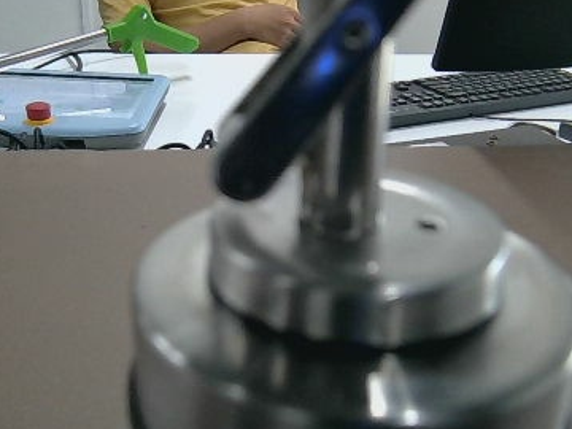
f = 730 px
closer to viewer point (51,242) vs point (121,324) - point (121,324)
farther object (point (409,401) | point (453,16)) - point (453,16)
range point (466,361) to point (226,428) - 56 mm
